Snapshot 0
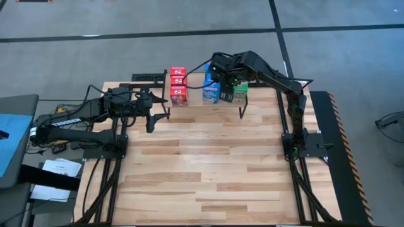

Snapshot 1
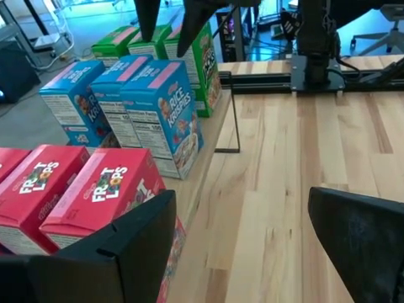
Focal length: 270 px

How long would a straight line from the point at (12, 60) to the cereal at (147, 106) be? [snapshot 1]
335.4 centimeters.
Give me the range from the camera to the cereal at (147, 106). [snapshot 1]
27.2 centimeters.
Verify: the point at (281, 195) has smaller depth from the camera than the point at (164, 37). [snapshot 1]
No.
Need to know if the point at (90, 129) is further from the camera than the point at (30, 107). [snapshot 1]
No.
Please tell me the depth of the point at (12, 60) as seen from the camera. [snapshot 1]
289.1 centimeters.
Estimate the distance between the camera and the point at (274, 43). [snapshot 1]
279.1 centimeters.
